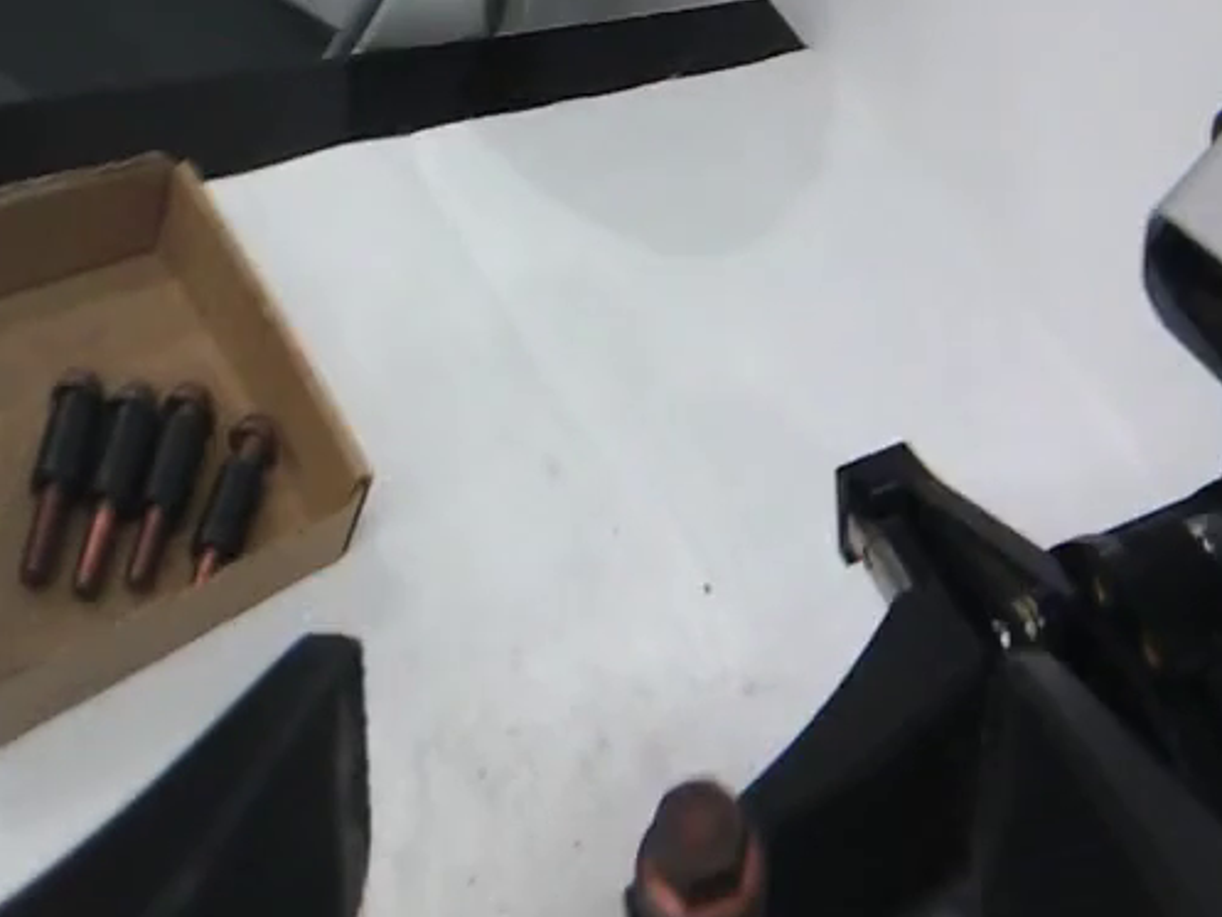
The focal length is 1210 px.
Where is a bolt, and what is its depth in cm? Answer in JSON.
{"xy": [62, 468], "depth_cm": 40.4}
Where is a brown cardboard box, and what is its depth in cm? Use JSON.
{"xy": [111, 271], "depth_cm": 48.0}
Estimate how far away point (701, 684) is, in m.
0.46
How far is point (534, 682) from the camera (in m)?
0.44
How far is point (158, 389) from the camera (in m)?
0.45
